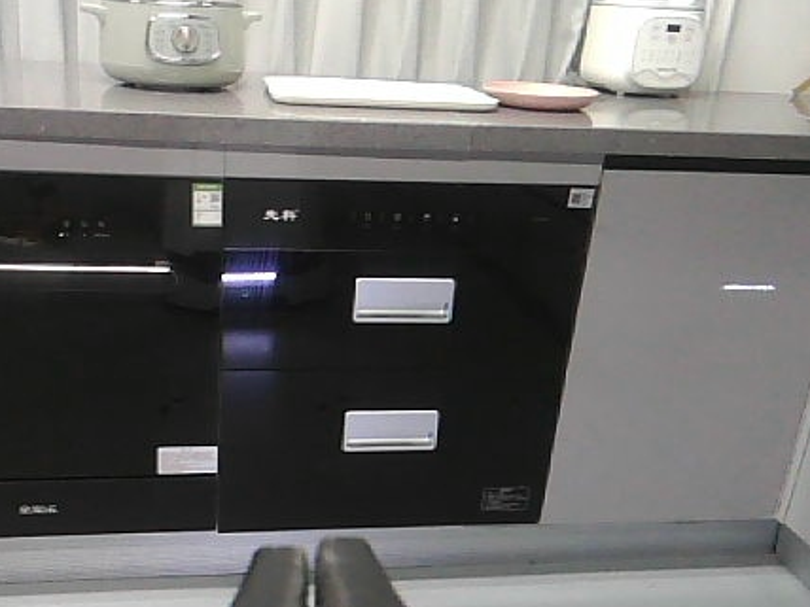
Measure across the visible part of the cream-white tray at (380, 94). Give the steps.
Actual span ≈ 38.4 cm
Edge pixels: (265, 89), (496, 100)
Apparent span = √((496 − 265)² + (100 − 89)²) = 231 px
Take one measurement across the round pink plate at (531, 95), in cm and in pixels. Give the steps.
Actual span ≈ 17.6 cm
Edge pixels: (487, 92), (592, 100)
Apparent span = √((592 − 487)² + (100 − 92)²) = 105 px
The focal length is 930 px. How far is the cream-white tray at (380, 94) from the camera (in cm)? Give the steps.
Distance from the camera = focal length × actual span / apparent span = 930 × 38.4 / 231 = 154.6 cm
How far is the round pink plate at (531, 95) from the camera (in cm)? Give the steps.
Distance from the camera = focal length × actual span / apparent span = 930 × 17.6 / 105 = 155.9 cm
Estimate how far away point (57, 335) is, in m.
1.451
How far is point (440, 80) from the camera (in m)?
2.016
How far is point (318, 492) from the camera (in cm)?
163.2
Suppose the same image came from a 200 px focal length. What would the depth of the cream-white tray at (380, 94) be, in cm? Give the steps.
Distance from the camera = focal length × actual span / apparent span = 200 × 38.4 / 231 = 33.2 cm
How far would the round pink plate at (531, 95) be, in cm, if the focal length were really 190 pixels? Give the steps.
Distance from the camera = focal length × actual span / apparent span = 190 × 17.6 / 105 = 31.8 cm
